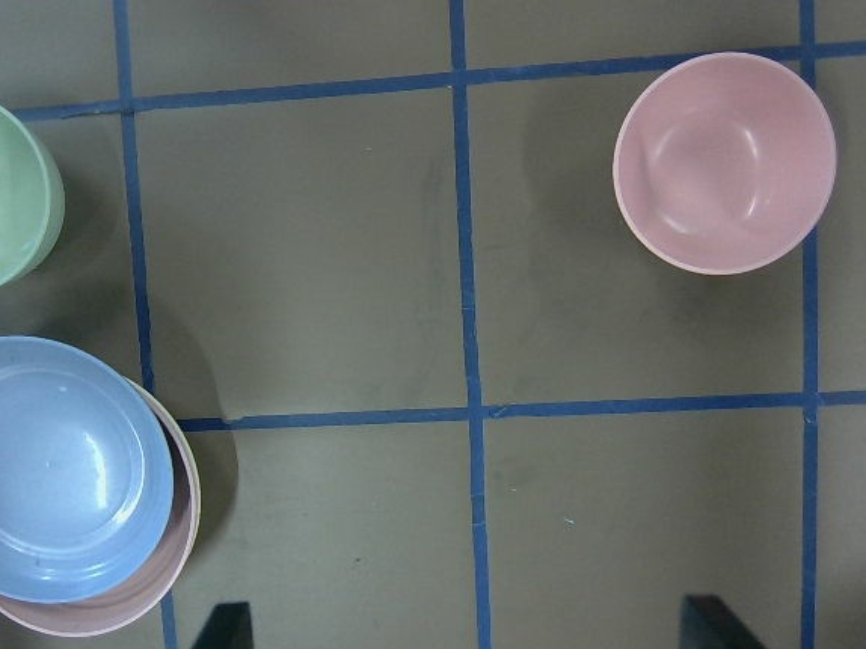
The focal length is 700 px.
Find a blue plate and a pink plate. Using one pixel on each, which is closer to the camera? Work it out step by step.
Blue plate: pixel (50, 468), depth ~ 54.4 cm
Pink plate: pixel (724, 169), depth ~ 47.8 cm
Compare the depths: 47.8 < 54.4
Closer: pink plate
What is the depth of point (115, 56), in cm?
51.2
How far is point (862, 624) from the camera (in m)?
0.513
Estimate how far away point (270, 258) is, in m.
0.519
